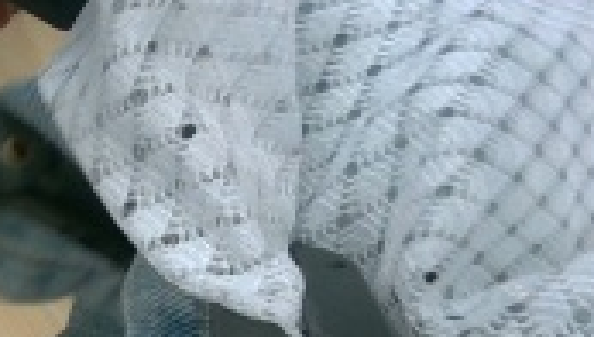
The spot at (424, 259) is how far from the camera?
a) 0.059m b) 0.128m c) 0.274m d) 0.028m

b

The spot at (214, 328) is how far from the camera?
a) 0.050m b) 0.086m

b

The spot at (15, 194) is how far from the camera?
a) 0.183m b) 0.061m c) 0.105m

c

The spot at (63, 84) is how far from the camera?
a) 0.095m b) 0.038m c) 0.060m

a

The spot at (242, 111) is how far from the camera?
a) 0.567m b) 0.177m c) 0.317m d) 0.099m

d

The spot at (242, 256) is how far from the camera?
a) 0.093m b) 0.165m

a

